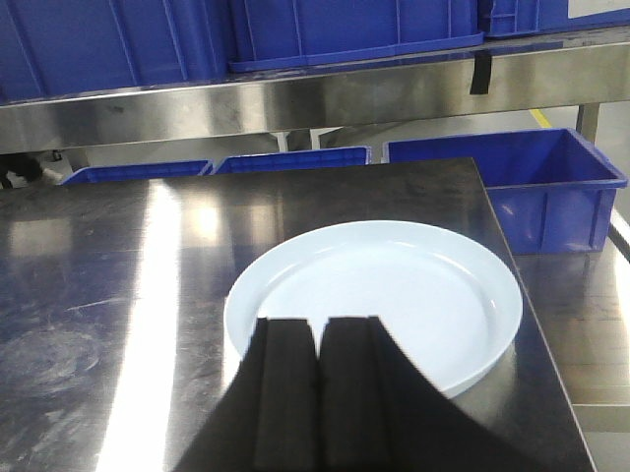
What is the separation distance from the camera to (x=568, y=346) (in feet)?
2.746

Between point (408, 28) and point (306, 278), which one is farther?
point (408, 28)

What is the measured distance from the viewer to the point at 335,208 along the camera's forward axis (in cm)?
46.9

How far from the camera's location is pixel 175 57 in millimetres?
620

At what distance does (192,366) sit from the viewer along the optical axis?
299mm

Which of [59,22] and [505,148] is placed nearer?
[59,22]

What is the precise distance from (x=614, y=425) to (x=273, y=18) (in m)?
0.766

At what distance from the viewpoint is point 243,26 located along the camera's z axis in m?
0.690

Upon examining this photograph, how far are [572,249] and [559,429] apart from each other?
3.116ft

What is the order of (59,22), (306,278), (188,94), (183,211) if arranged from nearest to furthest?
(306,278) < (183,211) < (188,94) < (59,22)

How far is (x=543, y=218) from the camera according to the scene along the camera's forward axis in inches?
40.86

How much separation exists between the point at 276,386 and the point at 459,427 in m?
0.032

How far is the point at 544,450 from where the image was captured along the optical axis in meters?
0.225

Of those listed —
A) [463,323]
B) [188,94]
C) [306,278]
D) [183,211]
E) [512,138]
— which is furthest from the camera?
[512,138]

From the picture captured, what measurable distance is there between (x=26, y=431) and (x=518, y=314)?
0.281 m

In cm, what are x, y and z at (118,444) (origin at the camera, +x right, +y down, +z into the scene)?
(-10.0, 11.6, 25.5)

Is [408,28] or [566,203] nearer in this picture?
[408,28]

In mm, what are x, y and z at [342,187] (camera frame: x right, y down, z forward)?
(31, -36, 509)

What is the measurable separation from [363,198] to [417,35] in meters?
0.308

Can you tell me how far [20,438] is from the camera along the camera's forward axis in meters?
0.264

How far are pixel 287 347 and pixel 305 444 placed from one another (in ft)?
0.084

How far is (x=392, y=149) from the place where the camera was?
118.4cm

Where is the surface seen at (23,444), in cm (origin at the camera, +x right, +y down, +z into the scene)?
(-15.3, 11.8, 26.0)
